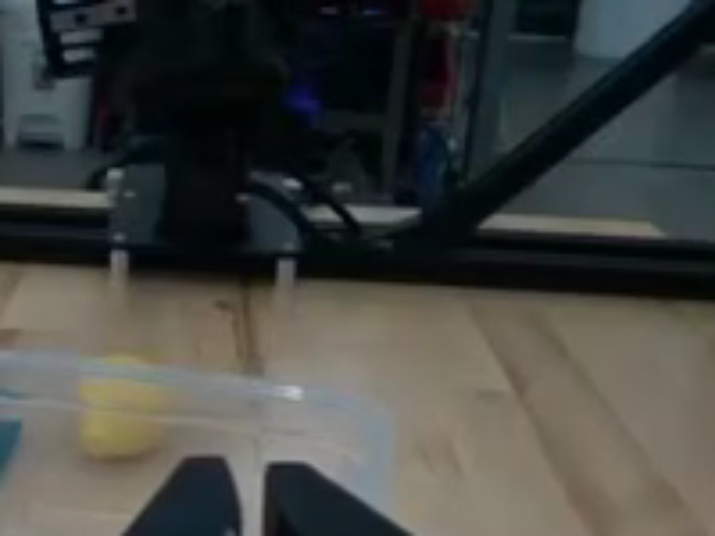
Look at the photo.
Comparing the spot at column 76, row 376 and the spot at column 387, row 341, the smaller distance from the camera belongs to the spot at column 76, row 376.
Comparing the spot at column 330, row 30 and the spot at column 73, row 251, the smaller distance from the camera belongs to the spot at column 330, row 30.
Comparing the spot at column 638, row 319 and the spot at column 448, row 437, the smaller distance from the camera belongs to the spot at column 448, row 437.
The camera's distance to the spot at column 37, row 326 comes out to six hundred thirty-eight millimetres.
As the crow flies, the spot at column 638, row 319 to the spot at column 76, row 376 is four hundred twenty-three millimetres.
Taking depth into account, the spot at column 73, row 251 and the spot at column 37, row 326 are one hundred eighteen millimetres apart.
